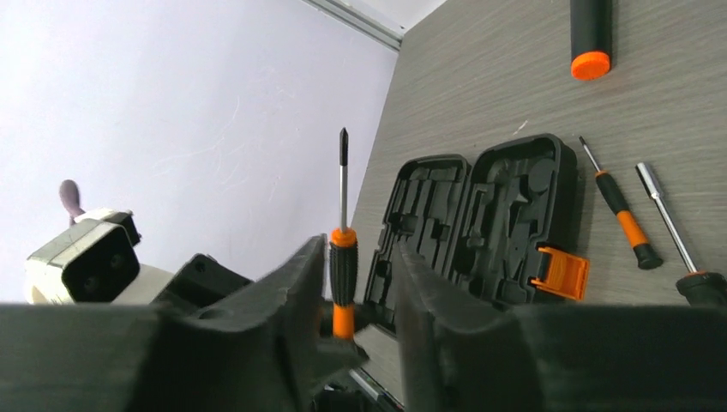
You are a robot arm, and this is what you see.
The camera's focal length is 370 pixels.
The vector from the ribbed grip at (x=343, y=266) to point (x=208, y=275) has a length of 10.7 cm.
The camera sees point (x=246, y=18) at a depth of 77.5 cm.
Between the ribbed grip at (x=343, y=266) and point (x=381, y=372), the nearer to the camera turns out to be the ribbed grip at (x=343, y=266).
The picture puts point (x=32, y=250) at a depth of 62.1 cm.
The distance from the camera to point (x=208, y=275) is 22.7 cm.
